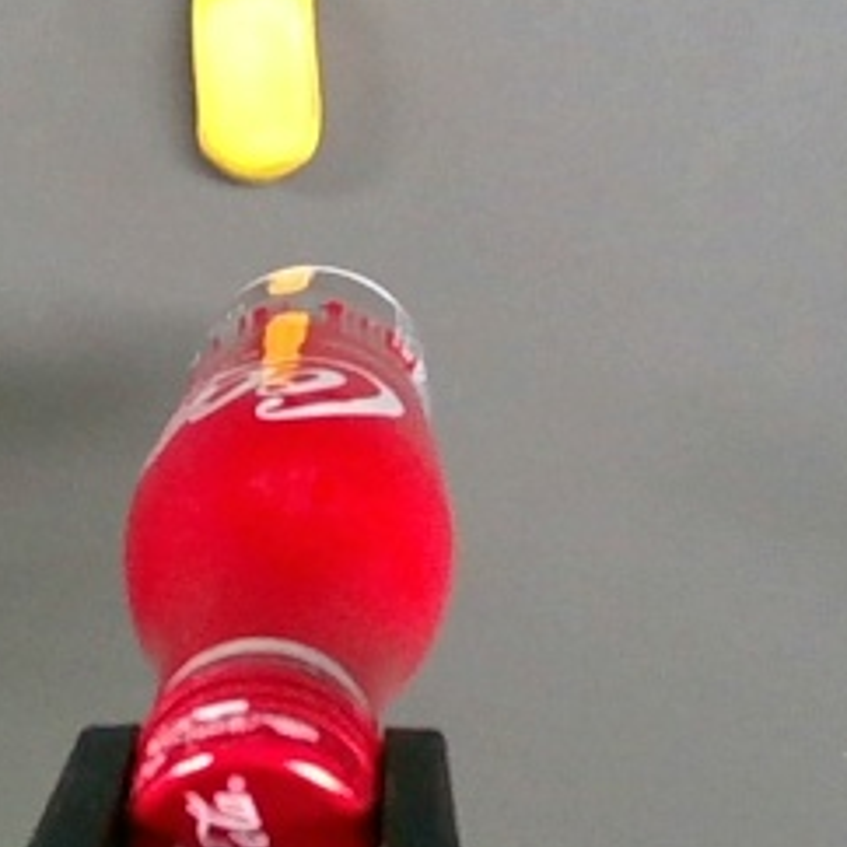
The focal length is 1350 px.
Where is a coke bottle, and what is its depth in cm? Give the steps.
Location: (292, 516)
Edges: (134, 614), (439, 614)
Span in pixels = 439 - 134 = 305 px
Real span ≈ 4.2 cm
Depth = focal length * real span / span in pixels = 1350 * 4.2 / 305 = 18.6 cm
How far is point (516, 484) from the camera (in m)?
0.551
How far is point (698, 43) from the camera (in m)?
0.506
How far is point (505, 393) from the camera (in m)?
0.540
